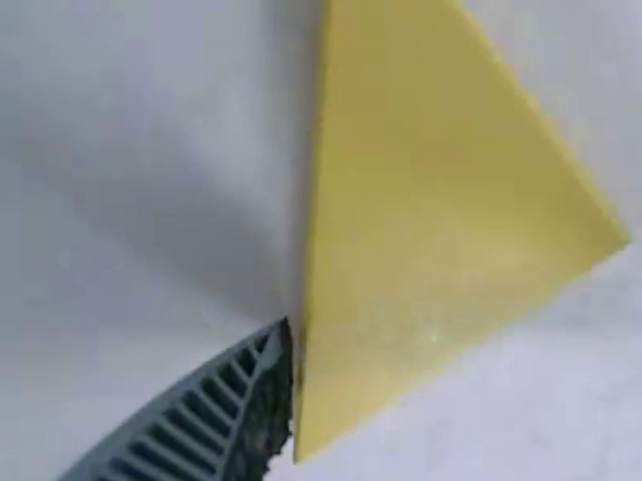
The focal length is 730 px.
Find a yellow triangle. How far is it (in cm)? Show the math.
Location: (456, 211)
Edges: (315, 151), (579, 168)
Apparent size = sqrt((579 - 315)^2 + (168 - 151)^2) = 265 px
Physical size ≈ 4.2 cm
Distance = focal length * physical size / apparent size = 730 * 4.2 / 265 = 11.6 cm
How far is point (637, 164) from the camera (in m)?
0.117
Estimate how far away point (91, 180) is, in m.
0.118
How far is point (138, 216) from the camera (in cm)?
12.0
